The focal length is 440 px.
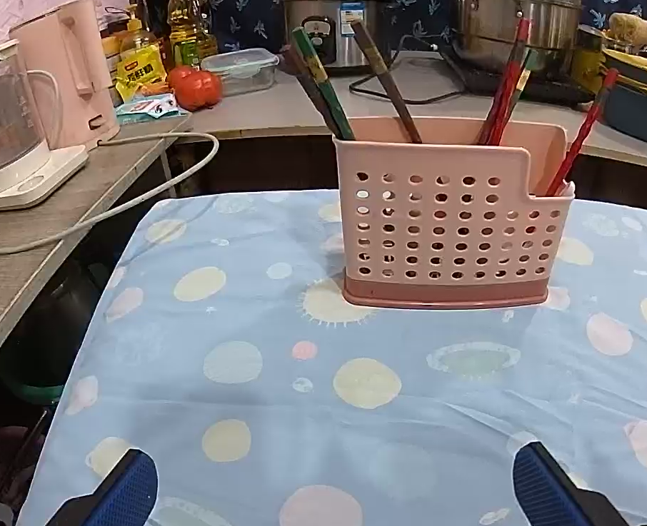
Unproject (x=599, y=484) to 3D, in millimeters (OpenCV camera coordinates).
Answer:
(180, 137, 216)

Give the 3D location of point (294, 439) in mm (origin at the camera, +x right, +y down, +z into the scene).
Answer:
(-19, 116, 272)

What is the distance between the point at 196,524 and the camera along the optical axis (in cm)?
22.4

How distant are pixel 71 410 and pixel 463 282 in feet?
1.115

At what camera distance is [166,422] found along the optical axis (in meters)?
0.288

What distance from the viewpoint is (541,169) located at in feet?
1.124

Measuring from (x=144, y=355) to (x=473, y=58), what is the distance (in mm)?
801

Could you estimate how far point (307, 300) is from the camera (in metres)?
0.382

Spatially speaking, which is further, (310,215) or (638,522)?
(310,215)

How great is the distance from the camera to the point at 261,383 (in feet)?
1.023

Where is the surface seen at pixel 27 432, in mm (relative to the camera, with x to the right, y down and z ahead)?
(-417, 221, 478)

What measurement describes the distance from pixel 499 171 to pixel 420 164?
0.056 meters

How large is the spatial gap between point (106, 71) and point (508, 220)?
0.557 meters

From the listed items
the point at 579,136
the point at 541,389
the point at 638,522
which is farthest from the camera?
the point at 579,136

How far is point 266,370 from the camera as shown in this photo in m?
0.321

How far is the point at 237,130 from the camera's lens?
66.7cm

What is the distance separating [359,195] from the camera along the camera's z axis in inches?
12.53

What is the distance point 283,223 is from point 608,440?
38.2cm

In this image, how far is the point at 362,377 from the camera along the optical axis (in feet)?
1.013

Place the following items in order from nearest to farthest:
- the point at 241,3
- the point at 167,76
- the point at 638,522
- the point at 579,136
the point at 638,522, the point at 579,136, the point at 167,76, the point at 241,3

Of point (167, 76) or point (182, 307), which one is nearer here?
point (182, 307)

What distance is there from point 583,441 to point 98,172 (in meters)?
0.604

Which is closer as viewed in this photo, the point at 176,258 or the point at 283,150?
the point at 176,258
